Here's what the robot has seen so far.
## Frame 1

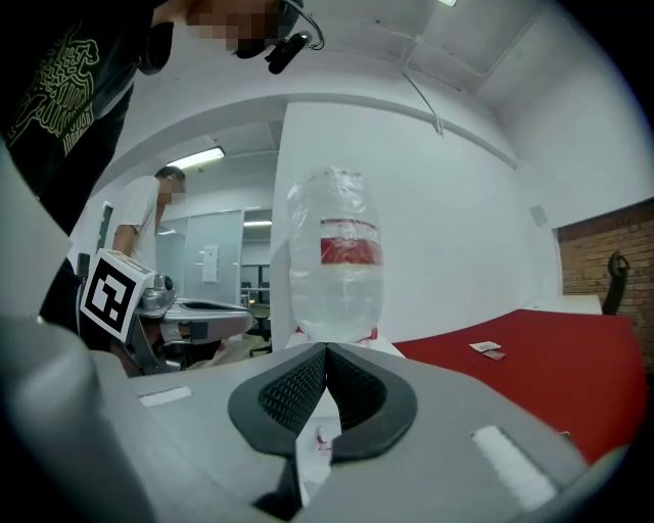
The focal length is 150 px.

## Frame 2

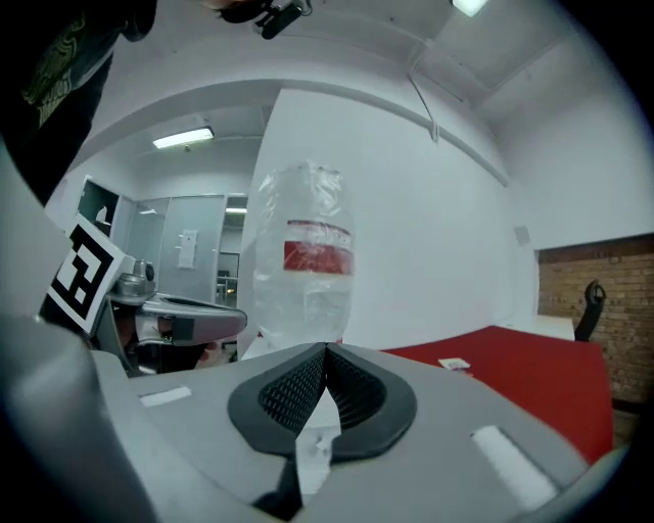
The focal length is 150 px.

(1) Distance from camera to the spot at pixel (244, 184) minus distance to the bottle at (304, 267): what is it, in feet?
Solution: 6.1 feet
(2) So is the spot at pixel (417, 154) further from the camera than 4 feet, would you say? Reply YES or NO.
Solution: NO
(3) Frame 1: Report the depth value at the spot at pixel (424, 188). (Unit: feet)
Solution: 2.2 feet
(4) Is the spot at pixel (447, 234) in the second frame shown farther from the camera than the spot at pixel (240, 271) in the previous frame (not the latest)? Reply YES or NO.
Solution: NO
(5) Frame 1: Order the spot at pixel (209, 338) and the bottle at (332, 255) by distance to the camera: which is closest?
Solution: the spot at pixel (209, 338)
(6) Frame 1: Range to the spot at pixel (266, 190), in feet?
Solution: 7.8 feet
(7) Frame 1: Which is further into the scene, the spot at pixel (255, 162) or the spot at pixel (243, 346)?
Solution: the spot at pixel (255, 162)
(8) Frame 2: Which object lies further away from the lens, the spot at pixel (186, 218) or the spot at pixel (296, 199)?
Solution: the spot at pixel (186, 218)
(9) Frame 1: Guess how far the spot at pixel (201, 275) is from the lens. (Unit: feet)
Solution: 7.6 feet
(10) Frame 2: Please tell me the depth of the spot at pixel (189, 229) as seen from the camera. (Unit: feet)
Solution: 6.8 feet
